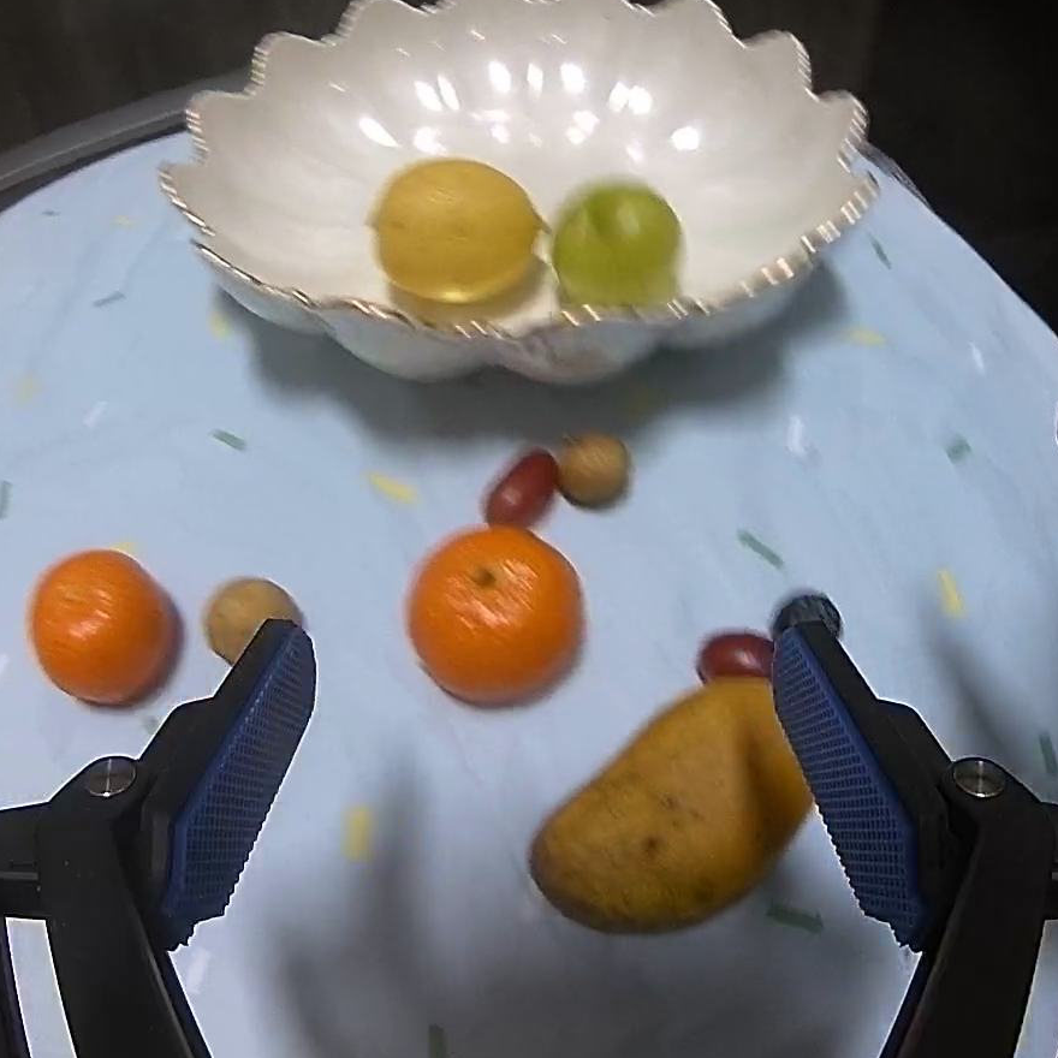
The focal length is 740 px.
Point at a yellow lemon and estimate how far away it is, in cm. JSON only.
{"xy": [453, 231], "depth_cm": 23.2}
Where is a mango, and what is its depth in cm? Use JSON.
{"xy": [673, 822], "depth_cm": 14.5}
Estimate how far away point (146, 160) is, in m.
0.372
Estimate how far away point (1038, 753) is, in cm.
17.1
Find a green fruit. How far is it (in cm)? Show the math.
Position in the image: (616, 245)
Edges: (548, 248), (683, 244)
Span in the image = sqrt((683 - 548)**2 + (248 - 244)**2) = 135 px
Real span ~ 4.6 cm
Depth = focal length * real span / span in the image = 740 * 4.6 / 135 = 25.2 cm
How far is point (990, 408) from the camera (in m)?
0.249
